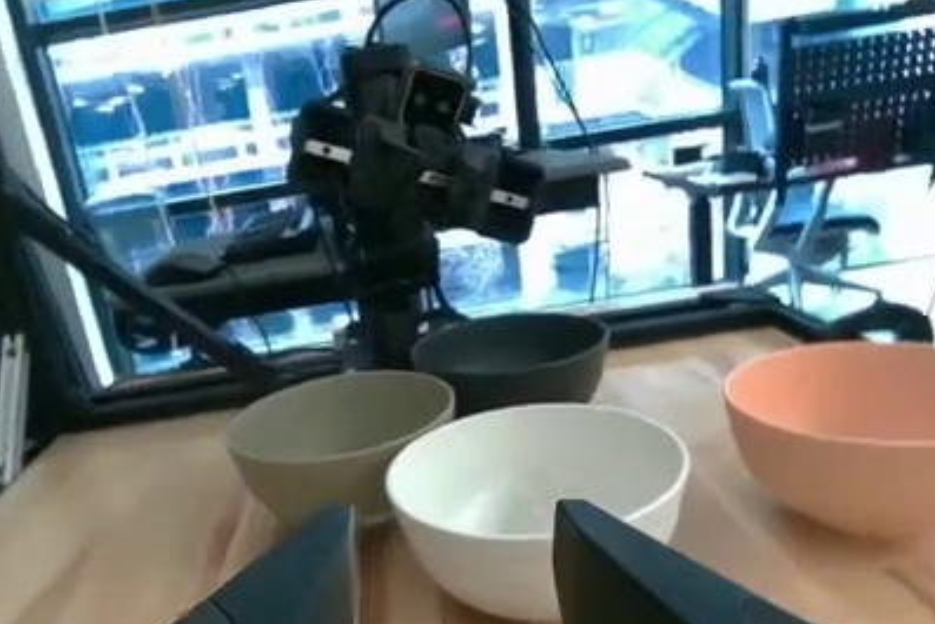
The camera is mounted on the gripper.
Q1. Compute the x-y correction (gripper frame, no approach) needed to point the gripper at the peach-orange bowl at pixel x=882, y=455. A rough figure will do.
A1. You'd move 22 cm right and 9 cm down.

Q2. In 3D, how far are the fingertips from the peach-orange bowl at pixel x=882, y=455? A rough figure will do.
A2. 33 cm in a straight line.

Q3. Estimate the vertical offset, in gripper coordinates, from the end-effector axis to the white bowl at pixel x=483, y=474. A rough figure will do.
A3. Move the gripper 14 cm down.

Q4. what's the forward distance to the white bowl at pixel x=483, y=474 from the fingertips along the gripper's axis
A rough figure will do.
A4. Approx. 31 cm.

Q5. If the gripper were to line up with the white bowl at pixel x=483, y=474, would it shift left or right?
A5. The white bowl at pixel x=483, y=474? right.

